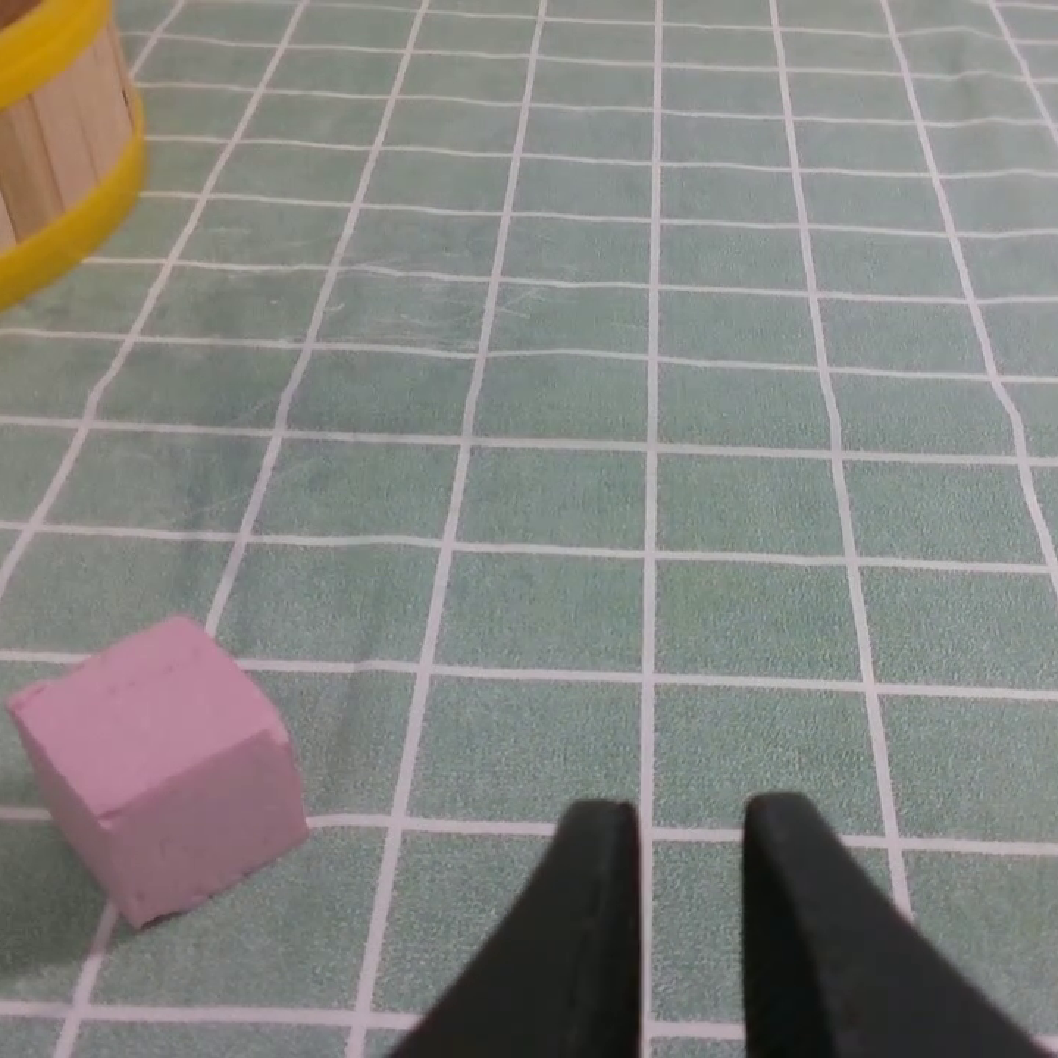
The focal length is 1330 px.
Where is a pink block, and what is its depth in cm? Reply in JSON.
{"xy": [160, 767], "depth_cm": 22.1}
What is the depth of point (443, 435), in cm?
34.8
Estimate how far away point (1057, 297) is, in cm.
40.8
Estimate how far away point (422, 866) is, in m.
0.251
